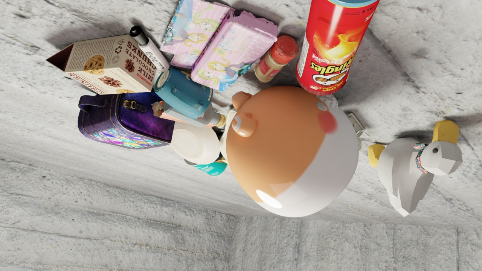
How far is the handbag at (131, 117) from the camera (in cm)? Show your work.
Edge pixels: (77, 126), (174, 122)
Physical size ~ 24.6 cm
Size in pixels = sqrt((174 - 77)**2 + (126 - 122)**2) = 97 px
Focal length ~ 350 px
Depth = focal length * physical size / size in pixels = 350 * 24.6 / 97 = 88.8 cm
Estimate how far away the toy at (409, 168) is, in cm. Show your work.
Edge pixels: (378, 175), (459, 131)
Physical size ~ 22.9 cm
Size in pixels = sqrt((459 - 378)**2 + (175 - 131)**2) = 92 px
Depth = focal length * physical size / size in pixels = 350 * 22.9 / 92 = 87.1 cm
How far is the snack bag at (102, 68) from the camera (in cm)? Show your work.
Edge pixels: (50, 63), (148, 58)
Physical size ~ 19.9 cm
Size in pixels = sqrt((148 - 50)**2 + (63 - 58)**2) = 98 px
Depth = focal length * physical size / size in pixels = 350 * 19.9 / 98 = 71.1 cm
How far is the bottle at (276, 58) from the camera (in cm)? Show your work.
Edge pixels: (293, 38), (259, 80)
Physical size ~ 9.5 cm
Size in pixels = sqrt((293 - 259)**2 + (80 - 38)**2) = 54 px
Depth = focal length * physical size / size in pixels = 350 * 9.5 / 54 = 61.6 cm
